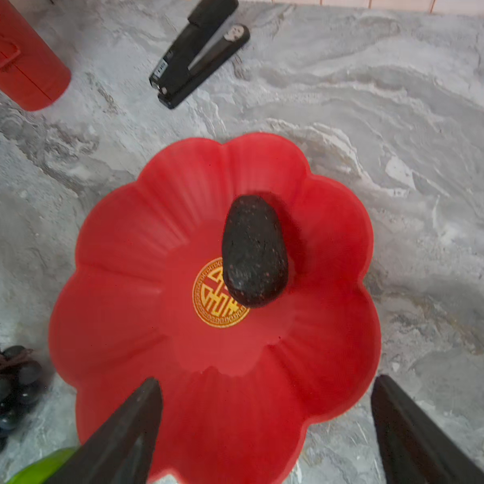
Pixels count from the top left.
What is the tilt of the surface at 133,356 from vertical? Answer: approximately 45 degrees
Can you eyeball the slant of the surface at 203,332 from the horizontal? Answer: approximately 1 degree
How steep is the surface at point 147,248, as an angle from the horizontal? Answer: approximately 43 degrees
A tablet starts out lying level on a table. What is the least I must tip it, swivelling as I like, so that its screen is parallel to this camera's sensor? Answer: approximately 27 degrees
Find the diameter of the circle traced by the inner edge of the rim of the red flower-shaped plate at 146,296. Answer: approximately 23.2 cm
